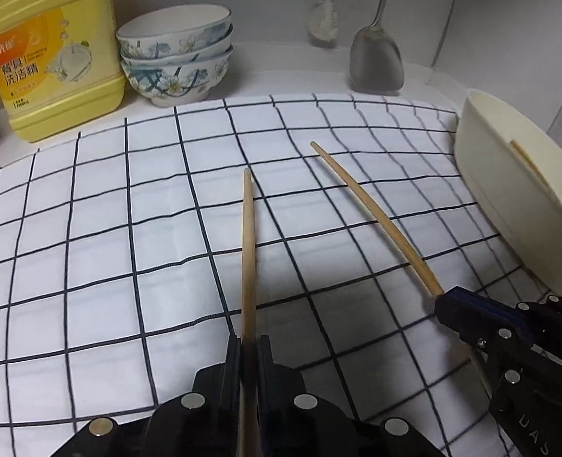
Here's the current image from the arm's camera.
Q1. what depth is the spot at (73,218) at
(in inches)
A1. 6.7 in.

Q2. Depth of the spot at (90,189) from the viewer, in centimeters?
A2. 18.8 cm.

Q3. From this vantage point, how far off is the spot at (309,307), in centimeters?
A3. 15.8 cm.

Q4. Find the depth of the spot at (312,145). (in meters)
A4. 0.255 m.

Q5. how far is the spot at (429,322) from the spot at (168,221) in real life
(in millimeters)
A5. 178 mm.

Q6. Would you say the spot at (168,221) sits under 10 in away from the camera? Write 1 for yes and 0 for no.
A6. 1

